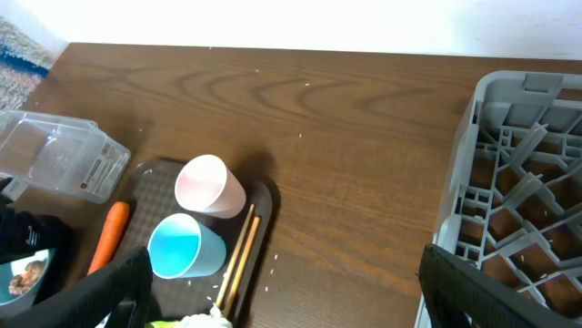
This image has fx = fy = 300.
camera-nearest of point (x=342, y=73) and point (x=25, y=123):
point (x=342, y=73)
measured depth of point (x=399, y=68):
46.2 cm
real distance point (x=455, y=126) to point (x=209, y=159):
33.4 cm
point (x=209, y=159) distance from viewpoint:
39.7 cm
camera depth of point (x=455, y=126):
39.6 cm
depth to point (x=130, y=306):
9.1 cm
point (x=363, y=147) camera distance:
42.7 cm
